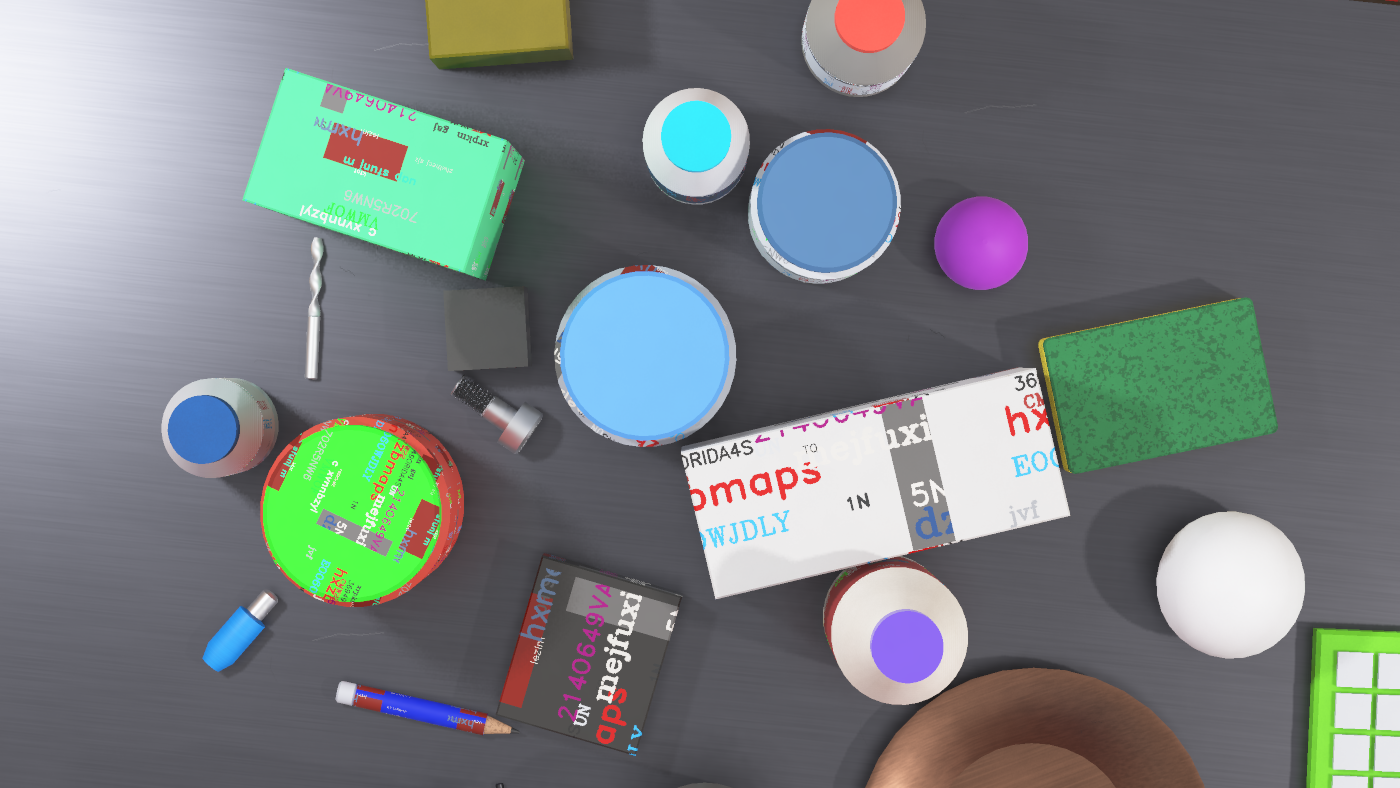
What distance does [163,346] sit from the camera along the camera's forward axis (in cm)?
166.5

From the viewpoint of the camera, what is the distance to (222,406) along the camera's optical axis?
156.9 centimetres

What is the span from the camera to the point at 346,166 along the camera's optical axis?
1511 mm

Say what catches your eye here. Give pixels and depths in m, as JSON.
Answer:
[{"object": "box", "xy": [874, 481], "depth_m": 1.568}, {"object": "jar", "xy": [645, 355], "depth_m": 1.565}]

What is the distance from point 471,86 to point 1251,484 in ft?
1.33

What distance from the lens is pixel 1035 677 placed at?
164.9 centimetres

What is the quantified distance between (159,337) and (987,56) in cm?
40.5

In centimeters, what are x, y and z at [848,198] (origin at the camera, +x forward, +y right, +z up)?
(154.6, 6.4, 8.4)

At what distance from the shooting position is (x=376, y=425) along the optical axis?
5.129 feet

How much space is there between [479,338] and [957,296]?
0.22 m

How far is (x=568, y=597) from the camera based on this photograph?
1640mm

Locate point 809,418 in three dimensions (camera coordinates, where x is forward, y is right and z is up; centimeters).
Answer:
(162.4, 4.9, -1.1)

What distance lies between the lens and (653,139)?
155.8 centimetres

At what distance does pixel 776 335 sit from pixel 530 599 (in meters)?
0.17

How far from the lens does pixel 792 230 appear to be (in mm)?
1546
